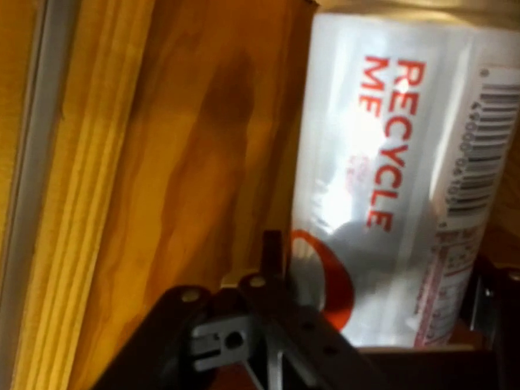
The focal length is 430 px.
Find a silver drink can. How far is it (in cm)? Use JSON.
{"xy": [400, 164], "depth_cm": 11.0}
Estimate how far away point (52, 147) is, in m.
0.165
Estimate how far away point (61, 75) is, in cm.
15.5
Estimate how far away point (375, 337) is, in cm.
12.9
